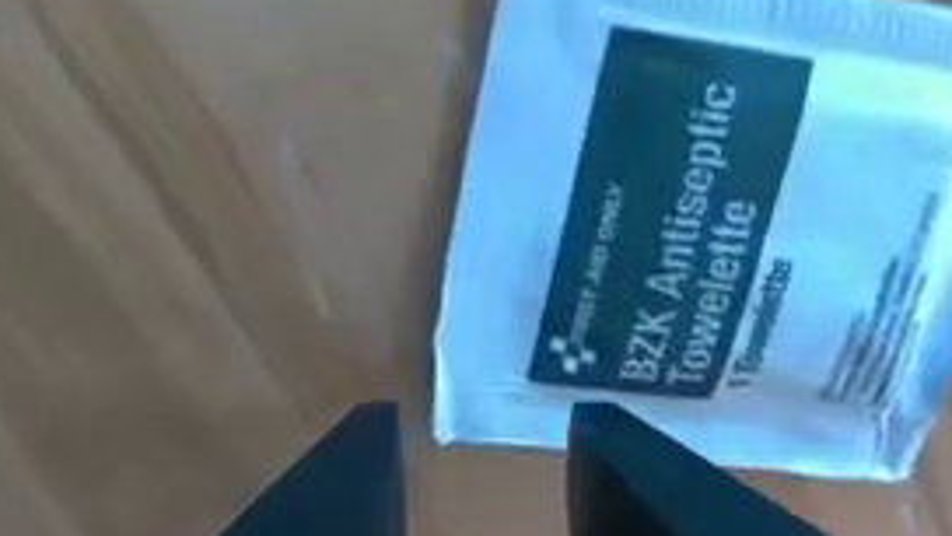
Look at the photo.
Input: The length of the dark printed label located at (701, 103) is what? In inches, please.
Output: 1.5 inches.
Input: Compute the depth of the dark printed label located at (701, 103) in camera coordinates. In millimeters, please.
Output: 112 millimeters.
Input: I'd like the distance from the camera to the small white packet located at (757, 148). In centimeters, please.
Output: 11.5 centimeters.
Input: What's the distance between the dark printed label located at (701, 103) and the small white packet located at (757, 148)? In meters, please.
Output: 0.008 meters.
